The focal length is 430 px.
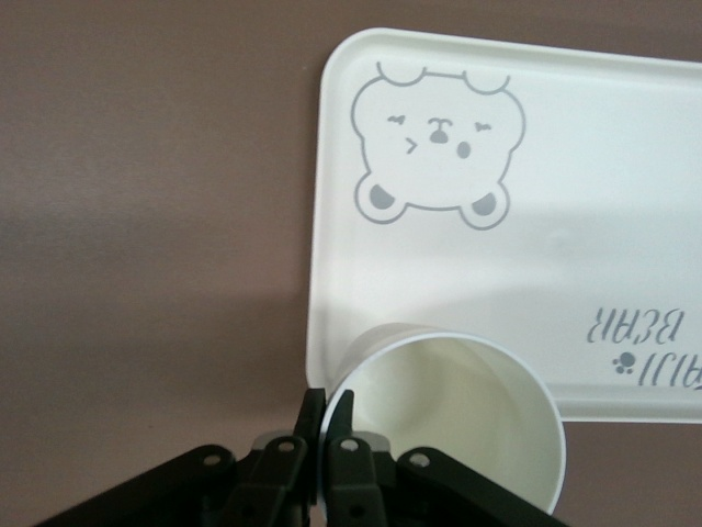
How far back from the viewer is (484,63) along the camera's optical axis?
24.4 cm

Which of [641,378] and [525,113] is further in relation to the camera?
[641,378]

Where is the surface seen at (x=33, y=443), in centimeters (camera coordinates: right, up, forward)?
(-19.1, -10.4, 25.1)

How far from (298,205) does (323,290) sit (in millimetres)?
51

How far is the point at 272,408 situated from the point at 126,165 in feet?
0.54

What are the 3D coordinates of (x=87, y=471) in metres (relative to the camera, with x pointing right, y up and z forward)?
(-0.163, -0.124, 0.257)

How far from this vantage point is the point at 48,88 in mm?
227

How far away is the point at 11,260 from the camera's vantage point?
23.7cm

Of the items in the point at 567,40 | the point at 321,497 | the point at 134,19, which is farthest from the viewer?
the point at 567,40

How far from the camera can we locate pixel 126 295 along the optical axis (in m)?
0.24

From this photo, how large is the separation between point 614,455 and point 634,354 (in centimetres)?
7.3

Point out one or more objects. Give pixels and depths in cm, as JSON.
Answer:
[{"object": "white cup", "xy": [462, 412], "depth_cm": 21.1}]

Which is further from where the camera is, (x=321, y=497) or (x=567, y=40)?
(x=567, y=40)

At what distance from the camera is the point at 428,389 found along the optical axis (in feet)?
0.75

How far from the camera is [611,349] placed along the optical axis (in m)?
0.28

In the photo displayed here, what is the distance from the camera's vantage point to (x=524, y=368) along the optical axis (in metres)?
0.17

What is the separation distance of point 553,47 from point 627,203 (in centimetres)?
10.6

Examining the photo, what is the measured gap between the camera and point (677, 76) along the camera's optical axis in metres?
0.25
